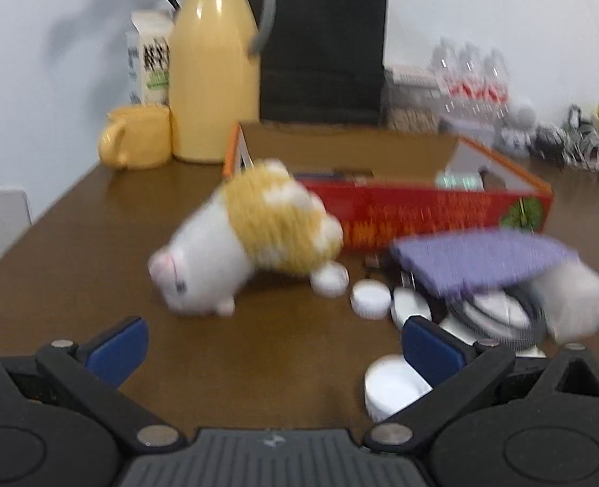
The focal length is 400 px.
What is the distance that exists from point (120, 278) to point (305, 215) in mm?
164

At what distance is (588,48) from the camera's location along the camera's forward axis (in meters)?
0.733

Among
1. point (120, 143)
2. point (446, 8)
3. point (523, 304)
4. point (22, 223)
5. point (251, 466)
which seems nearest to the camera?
point (251, 466)

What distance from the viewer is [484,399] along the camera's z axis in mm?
78

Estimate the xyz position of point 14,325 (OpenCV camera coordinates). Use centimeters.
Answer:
(-20.7, 6.4, 23.4)

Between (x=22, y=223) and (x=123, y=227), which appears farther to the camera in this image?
(x=22, y=223)

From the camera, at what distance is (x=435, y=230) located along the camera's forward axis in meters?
0.350

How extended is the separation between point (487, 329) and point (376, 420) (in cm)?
9.7

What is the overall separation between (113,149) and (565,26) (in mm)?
1014

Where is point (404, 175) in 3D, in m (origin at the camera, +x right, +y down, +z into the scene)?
(0.154, -0.098, 0.564)

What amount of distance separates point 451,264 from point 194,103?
419 millimetres

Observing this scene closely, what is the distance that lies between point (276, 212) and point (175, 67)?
0.397m

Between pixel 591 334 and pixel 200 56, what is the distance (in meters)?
0.558

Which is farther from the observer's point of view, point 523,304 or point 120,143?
point 120,143

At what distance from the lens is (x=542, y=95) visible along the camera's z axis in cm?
79.7

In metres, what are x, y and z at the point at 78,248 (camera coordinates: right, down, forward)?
(-0.208, 0.007, 0.335)

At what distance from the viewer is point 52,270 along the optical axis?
0.298 meters

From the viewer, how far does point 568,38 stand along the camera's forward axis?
0.722 metres

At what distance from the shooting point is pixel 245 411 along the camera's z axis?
20.5 centimetres

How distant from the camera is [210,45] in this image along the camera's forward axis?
0.490 metres

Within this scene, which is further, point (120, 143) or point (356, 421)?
point (120, 143)

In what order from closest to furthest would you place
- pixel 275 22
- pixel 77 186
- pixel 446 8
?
pixel 77 186 < pixel 275 22 < pixel 446 8

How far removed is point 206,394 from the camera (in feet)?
0.699
